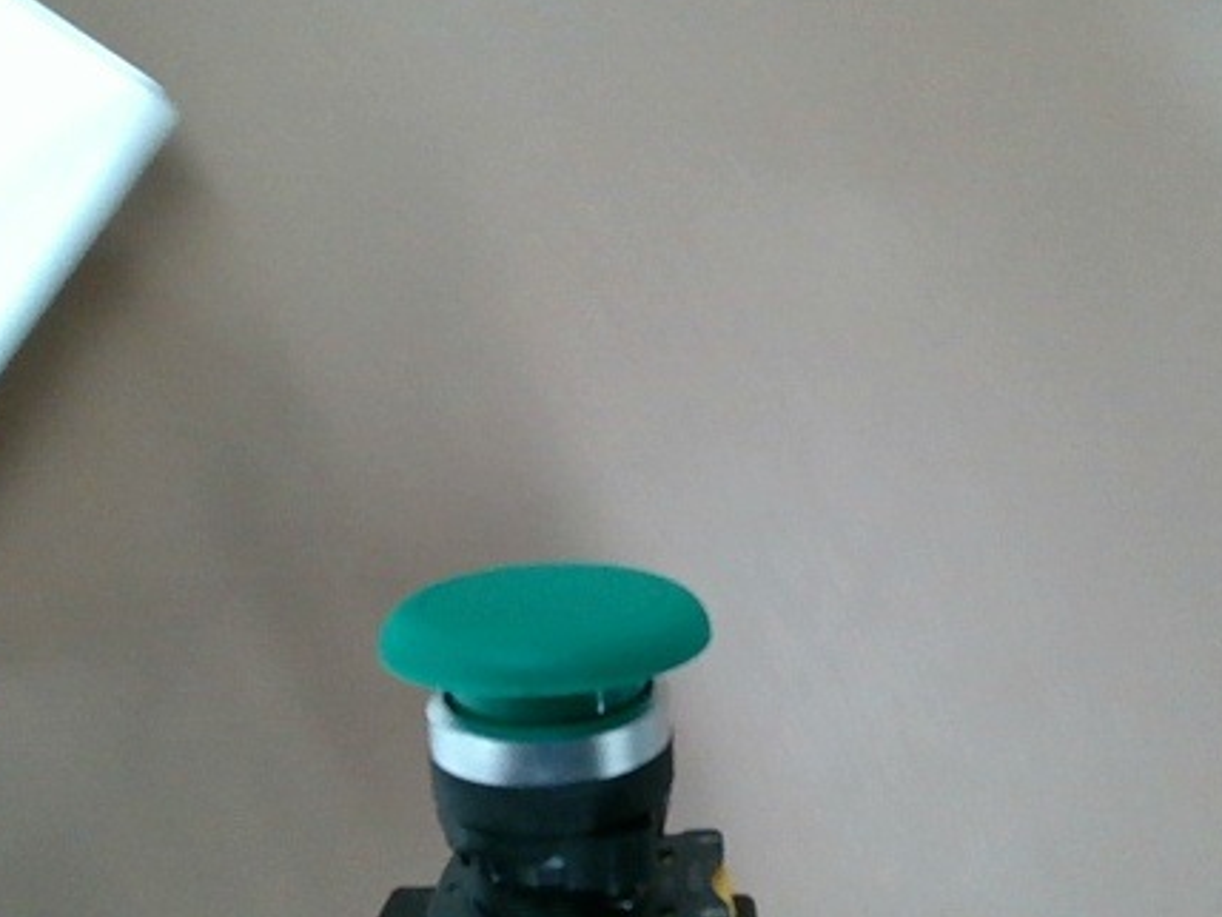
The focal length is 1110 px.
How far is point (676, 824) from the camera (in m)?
0.394
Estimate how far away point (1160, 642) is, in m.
0.391
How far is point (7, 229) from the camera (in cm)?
32.4
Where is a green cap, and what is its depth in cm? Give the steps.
Location: (551, 647)
Endpoints: (380, 647), (702, 647)
Size in pixels = 702 − 380 = 322 px
Physical size ≈ 3.8 cm
Depth = focal length × physical size ÷ size in pixels = 1110 × 3.8 ÷ 322 = 13.1 cm
